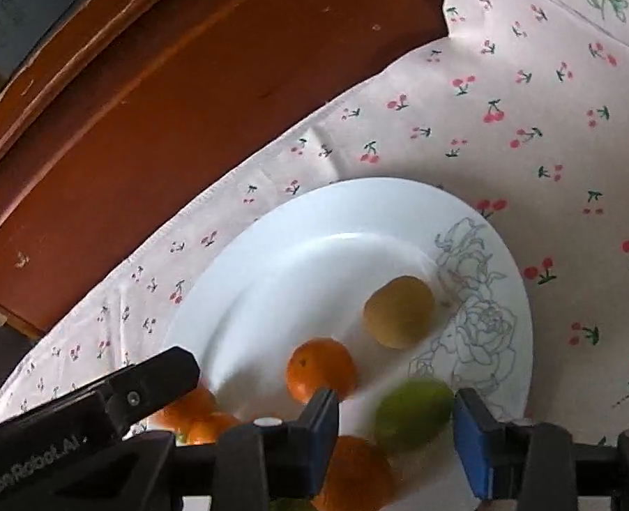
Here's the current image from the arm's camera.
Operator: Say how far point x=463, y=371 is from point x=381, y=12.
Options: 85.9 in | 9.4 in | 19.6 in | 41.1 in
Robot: 9.4 in
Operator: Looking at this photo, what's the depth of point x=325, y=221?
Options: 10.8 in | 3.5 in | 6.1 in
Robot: 10.8 in
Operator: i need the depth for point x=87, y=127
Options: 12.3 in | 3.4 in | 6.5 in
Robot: 12.3 in
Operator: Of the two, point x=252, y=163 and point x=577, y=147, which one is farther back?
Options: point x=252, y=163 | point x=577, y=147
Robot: point x=252, y=163
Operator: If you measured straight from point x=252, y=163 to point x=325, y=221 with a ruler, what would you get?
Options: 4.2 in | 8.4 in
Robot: 4.2 in
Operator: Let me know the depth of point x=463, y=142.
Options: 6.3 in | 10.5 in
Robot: 10.5 in
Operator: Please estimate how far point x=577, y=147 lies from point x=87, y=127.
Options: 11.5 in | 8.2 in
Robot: 11.5 in
